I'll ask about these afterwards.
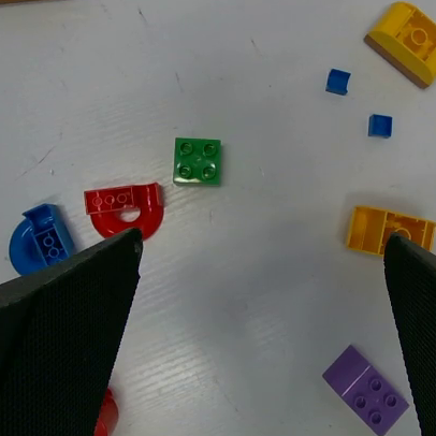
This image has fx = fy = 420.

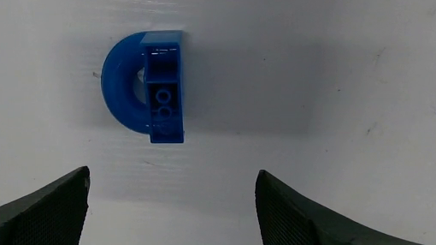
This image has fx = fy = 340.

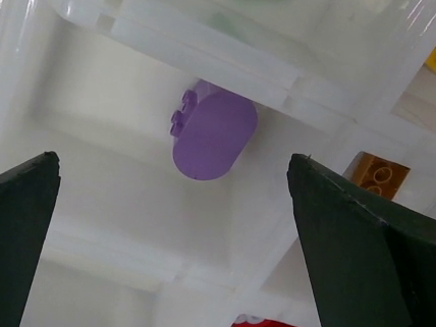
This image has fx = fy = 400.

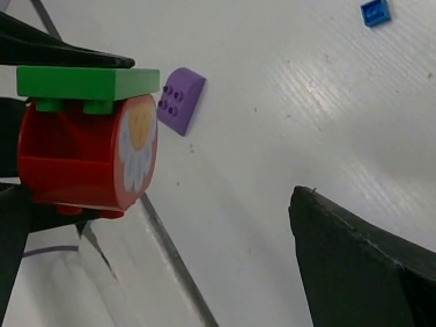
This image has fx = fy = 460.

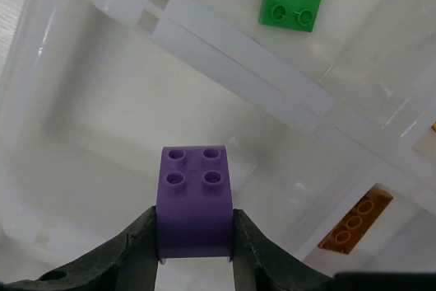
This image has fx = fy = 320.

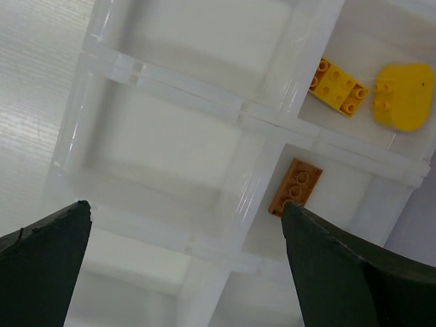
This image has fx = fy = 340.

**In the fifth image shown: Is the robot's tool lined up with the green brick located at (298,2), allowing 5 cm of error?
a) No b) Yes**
a)

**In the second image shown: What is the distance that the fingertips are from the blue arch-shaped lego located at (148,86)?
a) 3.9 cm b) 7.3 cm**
a)

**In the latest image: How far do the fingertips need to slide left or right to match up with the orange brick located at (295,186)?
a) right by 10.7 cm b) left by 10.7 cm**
a)

